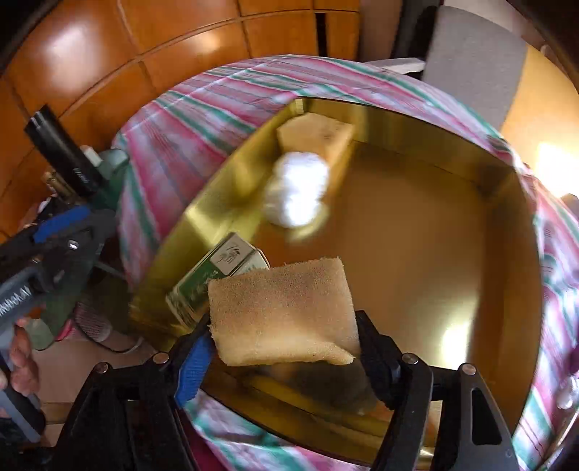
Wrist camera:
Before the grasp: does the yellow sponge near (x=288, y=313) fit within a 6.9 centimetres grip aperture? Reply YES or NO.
YES
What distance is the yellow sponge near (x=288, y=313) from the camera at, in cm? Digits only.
9.8
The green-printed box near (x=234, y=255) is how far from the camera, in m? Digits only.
0.142
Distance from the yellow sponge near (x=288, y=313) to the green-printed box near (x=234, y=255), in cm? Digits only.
6.2
